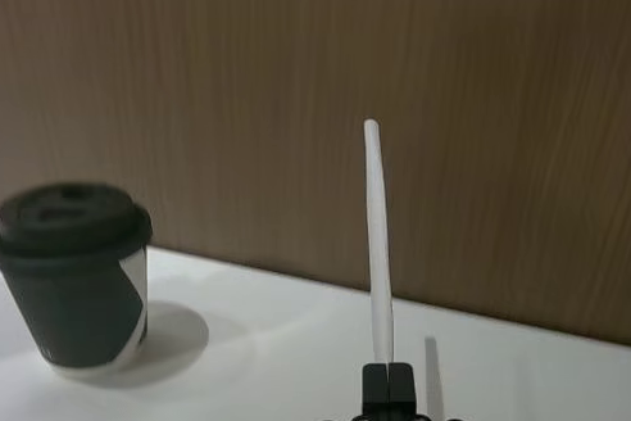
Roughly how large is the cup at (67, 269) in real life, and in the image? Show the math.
Real span ≈ 11.7 cm
Endpoints: (67, 184), (67, 372)
Span in the image = 372 - 184 = 188 px
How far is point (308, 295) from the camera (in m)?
0.418
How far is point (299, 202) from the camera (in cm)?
41.0
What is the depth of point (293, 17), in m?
0.342
